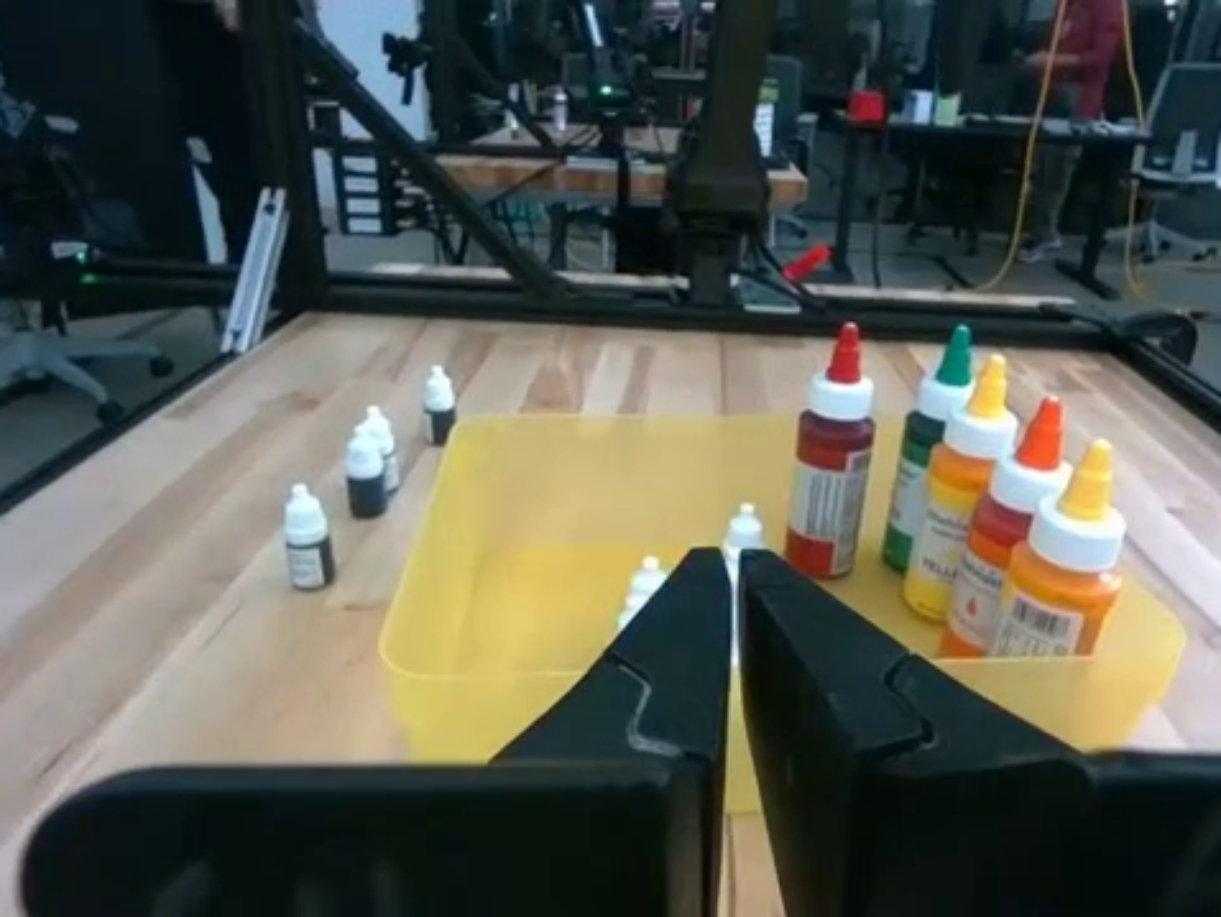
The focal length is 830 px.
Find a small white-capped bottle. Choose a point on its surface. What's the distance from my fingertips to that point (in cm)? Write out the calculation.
Where the fingertips would meet: pixel (746, 594), depth: about 10.9 cm
Small white-capped bottle: pixel (310, 563), depth: about 37.1 cm
Ahead = object depth - fingertip depth = 37.1 - 10.9 = 26.2 cm
Right of the fingertips: about -16.9 cm
Down from the fingertips: about 3.1 cm
Straight-line distance = sqrt(ahead^2 + right^2 + down^2) = sqrt(26.2^2 + (-16.9)^2 + 3.1^2) = 31.3 cm
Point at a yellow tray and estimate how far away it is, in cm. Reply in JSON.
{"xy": [573, 494], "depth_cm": 40.8}
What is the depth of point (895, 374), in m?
0.667
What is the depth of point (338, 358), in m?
0.646
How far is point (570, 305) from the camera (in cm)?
75.6
